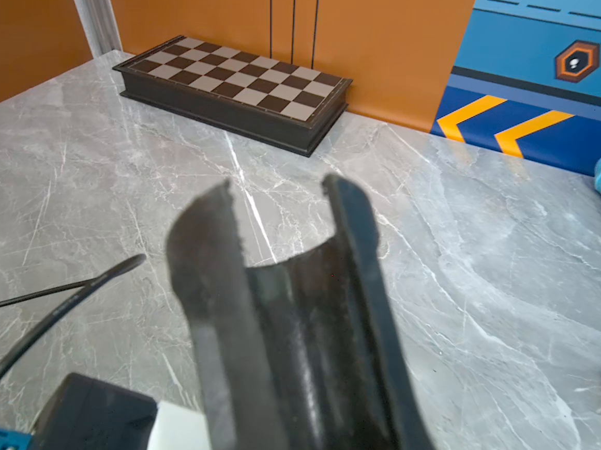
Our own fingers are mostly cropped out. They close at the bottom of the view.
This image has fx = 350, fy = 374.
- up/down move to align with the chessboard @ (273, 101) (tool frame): up: 42 millimeters
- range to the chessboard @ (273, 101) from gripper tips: 436 millimeters
